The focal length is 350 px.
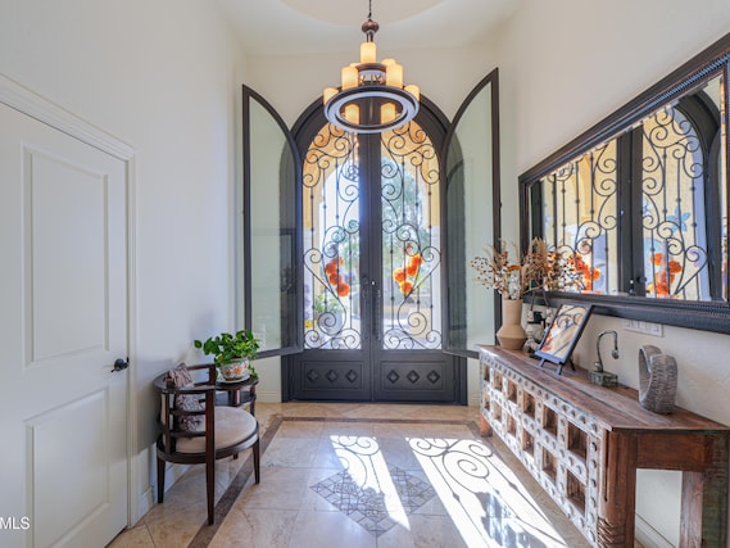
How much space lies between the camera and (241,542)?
1818mm

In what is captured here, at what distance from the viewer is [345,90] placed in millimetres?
2099

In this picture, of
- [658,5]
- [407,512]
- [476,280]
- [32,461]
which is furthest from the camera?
[476,280]

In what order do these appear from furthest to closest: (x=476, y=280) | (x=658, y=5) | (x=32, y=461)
(x=476, y=280), (x=658, y=5), (x=32, y=461)

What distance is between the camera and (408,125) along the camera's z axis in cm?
377

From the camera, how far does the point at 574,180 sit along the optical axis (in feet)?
7.72

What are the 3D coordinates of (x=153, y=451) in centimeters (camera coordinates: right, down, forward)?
(-134, 112, 212)

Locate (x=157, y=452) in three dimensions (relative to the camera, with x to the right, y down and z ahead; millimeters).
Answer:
(-1263, 1078, 2034)

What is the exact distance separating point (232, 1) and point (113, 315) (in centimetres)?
294

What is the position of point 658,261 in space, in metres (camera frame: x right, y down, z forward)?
(1.36, -0.06, 1.67)

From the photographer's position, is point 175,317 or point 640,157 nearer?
point 640,157

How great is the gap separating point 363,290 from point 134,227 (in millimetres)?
2305

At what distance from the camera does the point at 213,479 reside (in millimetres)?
1931

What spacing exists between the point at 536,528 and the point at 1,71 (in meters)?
3.28

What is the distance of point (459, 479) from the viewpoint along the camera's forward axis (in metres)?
2.41

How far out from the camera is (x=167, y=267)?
2301 millimetres

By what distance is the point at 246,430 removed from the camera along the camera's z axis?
2.13m

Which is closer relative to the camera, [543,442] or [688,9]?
[688,9]

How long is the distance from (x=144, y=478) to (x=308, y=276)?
88.5 inches

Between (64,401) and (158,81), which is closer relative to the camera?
(64,401)

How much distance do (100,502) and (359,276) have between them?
8.84 ft

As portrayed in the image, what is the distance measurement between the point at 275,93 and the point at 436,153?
1.92 metres

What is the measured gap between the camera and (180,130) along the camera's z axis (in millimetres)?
2489
